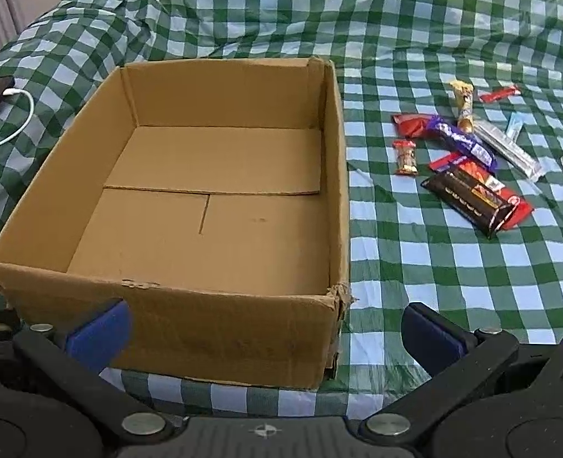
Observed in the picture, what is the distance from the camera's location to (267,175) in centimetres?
48.4

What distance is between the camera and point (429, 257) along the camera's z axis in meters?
0.424

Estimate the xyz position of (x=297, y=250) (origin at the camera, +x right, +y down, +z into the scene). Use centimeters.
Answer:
(1.6, 2.1, 40.8)

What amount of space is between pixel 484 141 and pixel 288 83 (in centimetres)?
30.5

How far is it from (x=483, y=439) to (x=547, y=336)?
1.226 ft

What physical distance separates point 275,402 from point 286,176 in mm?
253

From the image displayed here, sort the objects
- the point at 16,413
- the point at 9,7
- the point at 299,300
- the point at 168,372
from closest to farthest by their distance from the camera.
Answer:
1. the point at 16,413
2. the point at 299,300
3. the point at 168,372
4. the point at 9,7

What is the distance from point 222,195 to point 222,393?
21.9cm

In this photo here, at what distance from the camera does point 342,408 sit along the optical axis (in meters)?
0.337

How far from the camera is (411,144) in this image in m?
0.545

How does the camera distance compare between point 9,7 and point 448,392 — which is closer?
point 448,392

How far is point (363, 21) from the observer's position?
0.695 metres

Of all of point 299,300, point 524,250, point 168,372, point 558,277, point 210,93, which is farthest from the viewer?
point 210,93

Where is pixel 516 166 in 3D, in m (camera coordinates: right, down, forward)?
(0.333, -0.083, 0.518)

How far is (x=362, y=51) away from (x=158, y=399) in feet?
2.147

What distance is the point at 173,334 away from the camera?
0.968 feet

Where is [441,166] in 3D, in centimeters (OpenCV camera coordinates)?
(21.3, -8.1, 51.9)

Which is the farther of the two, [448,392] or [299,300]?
[299,300]

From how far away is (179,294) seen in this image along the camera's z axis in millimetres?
257

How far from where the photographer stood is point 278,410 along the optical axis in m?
0.344

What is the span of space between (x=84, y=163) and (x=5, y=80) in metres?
0.165

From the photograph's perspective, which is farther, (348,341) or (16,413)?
(348,341)

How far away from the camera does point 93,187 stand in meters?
0.448
